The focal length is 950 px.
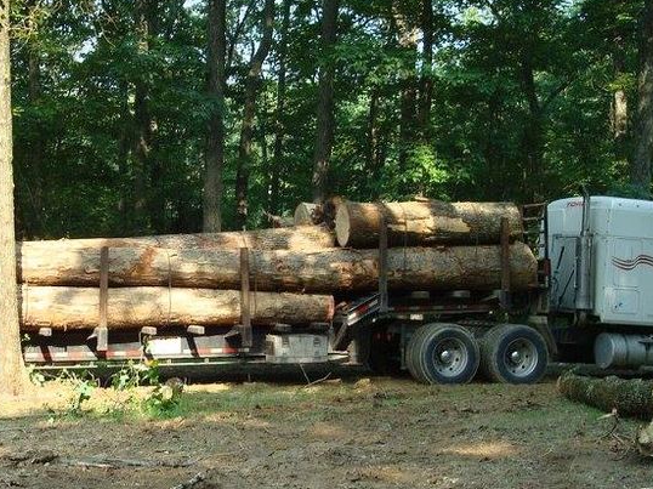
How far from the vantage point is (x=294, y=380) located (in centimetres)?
1683

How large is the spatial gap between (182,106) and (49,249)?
8.29 metres

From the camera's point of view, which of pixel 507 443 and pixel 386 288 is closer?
pixel 507 443

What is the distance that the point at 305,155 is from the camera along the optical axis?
3139 cm

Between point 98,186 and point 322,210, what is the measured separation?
451 inches

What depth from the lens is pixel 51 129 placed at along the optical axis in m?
23.2

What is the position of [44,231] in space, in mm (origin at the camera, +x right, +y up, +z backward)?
(-7443, 352, -24567)

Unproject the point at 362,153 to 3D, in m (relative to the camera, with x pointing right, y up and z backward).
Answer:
(1.19, 3.10, -32.83)

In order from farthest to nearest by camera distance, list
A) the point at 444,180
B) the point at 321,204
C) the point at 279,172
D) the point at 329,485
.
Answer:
the point at 279,172, the point at 444,180, the point at 321,204, the point at 329,485

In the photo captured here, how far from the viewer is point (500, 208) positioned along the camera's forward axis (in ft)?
55.8

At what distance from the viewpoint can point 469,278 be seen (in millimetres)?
16389

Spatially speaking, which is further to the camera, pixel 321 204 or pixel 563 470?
pixel 321 204

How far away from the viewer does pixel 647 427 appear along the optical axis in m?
9.27

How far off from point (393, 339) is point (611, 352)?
386 cm

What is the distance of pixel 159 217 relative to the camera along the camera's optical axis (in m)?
28.9

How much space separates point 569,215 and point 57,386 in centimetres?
956

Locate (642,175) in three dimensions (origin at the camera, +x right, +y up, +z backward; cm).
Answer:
(707, 156, -2241)

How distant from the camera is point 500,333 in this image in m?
16.2

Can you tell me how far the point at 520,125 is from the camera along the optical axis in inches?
1063

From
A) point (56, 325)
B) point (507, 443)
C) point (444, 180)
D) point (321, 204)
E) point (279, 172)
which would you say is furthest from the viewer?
point (279, 172)

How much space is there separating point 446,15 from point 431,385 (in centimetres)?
1183

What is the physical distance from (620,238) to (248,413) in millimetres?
8071

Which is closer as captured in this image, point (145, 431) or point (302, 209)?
point (145, 431)
